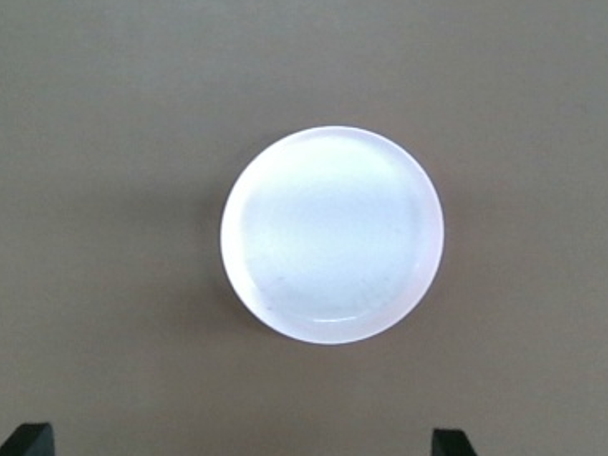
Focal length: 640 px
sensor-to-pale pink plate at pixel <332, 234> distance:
55.0 cm.
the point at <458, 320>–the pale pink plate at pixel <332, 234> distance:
14.0 cm.
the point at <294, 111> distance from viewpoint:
53.0 cm.
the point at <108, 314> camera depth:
55.1 cm.
